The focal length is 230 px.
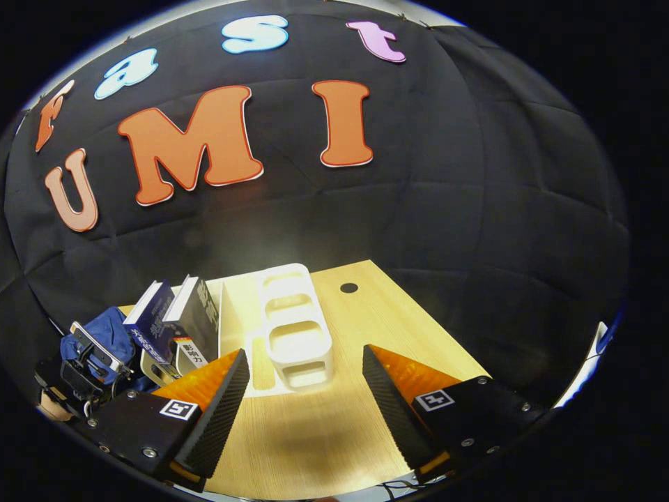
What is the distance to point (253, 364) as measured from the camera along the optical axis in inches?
16.45

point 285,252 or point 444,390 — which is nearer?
point 444,390

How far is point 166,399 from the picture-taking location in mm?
53

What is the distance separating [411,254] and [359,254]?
9.35 inches

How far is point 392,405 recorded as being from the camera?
82mm

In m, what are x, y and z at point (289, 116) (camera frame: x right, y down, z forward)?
(-0.097, -0.394, 0.472)

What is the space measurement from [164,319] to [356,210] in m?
0.61

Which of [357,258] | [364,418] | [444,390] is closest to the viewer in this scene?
[444,390]

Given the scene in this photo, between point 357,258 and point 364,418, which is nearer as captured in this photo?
point 364,418

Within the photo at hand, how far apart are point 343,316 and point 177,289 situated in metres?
0.41

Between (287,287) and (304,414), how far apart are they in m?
0.29

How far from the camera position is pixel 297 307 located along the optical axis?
0.39m

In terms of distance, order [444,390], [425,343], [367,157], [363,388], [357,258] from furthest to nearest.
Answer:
[357,258]
[367,157]
[425,343]
[363,388]
[444,390]

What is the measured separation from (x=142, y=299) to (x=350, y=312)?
483 millimetres

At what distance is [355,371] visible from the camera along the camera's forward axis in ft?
1.29

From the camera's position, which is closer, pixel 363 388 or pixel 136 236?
pixel 363 388

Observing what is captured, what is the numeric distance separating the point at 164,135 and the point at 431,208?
0.89 meters

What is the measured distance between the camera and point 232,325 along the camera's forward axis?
444mm

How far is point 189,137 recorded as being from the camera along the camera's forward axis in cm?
40.2

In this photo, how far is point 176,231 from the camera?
52.5 cm

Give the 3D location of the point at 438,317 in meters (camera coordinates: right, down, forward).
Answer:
(0.494, 0.336, 0.920)

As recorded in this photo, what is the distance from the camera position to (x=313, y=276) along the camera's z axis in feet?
2.40

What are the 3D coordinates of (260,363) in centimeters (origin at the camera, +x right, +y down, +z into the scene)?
(-15.4, 28.5, 42.0)
